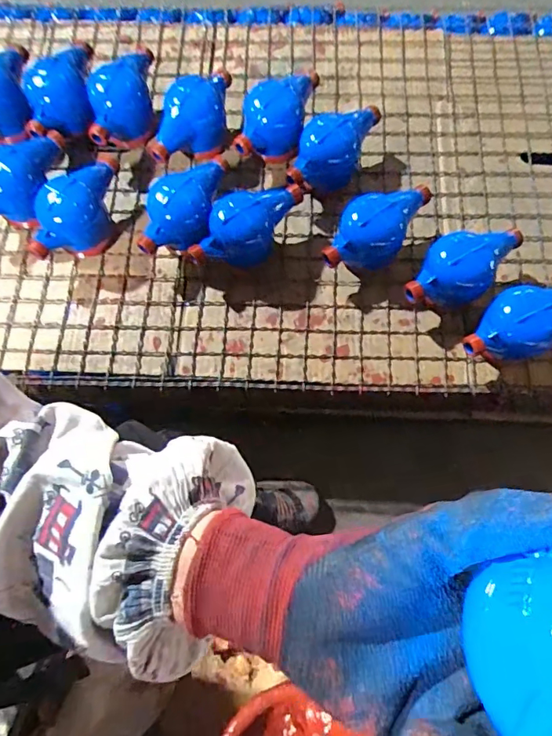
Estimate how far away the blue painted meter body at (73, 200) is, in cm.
62.3
